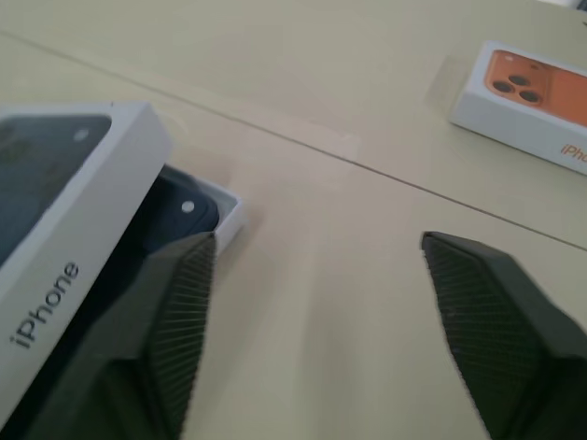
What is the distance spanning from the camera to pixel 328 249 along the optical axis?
7.78 inches

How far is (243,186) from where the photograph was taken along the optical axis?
0.734ft

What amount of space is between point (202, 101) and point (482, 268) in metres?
0.248

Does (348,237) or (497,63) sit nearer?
(348,237)

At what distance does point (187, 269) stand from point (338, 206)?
15.2 centimetres

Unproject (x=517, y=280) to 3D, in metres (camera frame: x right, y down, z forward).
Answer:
(0.042, 0.011, 0.069)

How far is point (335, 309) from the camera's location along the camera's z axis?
175 millimetres

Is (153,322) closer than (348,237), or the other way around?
(153,322)

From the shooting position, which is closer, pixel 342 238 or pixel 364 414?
pixel 364 414

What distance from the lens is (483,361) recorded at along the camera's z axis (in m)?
0.073

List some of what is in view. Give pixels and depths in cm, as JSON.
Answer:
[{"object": "phone", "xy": [180, 209], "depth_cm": 17.6}, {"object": "white box", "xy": [227, 209], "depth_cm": 19.5}]

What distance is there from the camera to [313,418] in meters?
0.146

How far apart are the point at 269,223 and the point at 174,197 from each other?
2.09 inches

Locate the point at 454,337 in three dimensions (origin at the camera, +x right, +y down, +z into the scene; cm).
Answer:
(3.7, 2.7, 8.5)

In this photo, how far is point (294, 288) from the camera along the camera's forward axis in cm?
18.2

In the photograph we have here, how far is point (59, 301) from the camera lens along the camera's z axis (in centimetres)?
11.2

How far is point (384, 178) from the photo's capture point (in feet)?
0.786

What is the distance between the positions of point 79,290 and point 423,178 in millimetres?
206
